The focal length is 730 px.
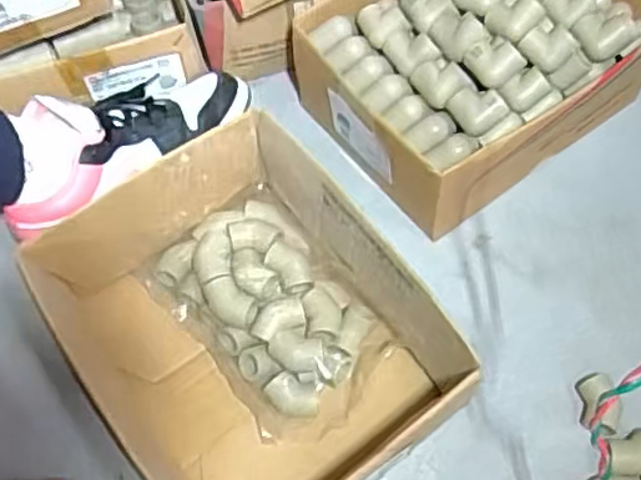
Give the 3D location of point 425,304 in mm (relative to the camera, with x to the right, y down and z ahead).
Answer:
(83, 51, 567)

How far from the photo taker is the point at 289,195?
2.314 feet

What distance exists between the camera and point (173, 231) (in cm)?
67.5

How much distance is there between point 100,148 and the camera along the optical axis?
645 millimetres

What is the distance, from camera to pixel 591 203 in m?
0.73

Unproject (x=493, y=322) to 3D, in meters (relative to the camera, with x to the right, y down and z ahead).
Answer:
(0.160, 0.076, 0.665)

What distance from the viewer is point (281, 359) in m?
0.60

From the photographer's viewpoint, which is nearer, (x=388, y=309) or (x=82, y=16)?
(x=388, y=309)

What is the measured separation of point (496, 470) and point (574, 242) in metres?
0.24

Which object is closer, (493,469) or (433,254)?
(493,469)

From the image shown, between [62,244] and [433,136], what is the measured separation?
316 millimetres

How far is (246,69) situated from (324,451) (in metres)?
0.41

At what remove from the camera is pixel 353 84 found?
662 mm

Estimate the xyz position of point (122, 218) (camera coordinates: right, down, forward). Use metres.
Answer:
(-0.164, -0.018, 0.625)

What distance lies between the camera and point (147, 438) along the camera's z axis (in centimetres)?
62.9

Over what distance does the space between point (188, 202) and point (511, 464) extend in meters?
0.36

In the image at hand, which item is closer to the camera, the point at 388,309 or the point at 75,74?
the point at 388,309

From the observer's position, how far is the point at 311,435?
0.61m

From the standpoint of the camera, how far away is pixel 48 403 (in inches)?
26.04

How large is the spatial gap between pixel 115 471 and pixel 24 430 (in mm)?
96

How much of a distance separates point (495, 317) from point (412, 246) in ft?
0.35
